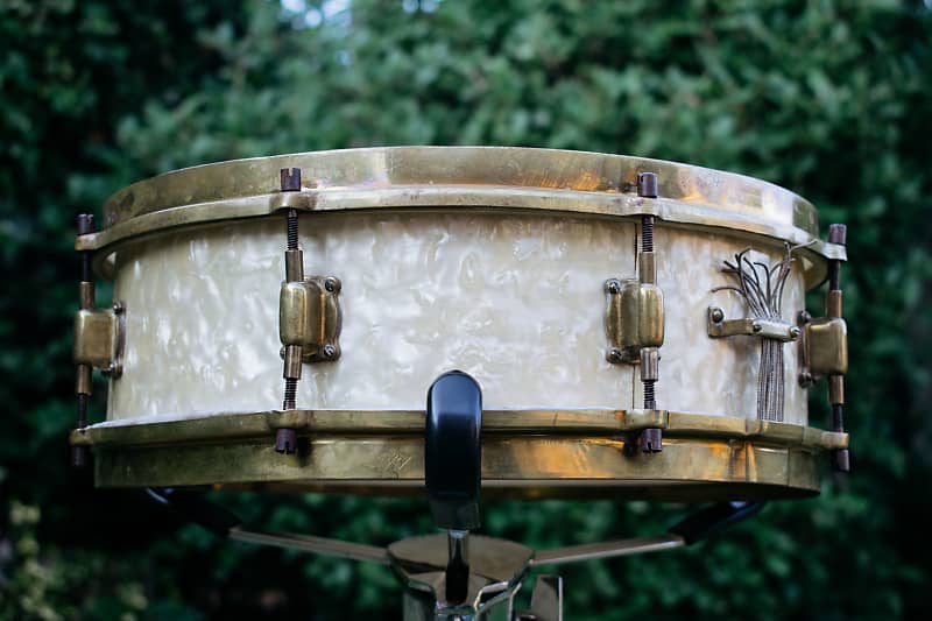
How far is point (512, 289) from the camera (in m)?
0.83
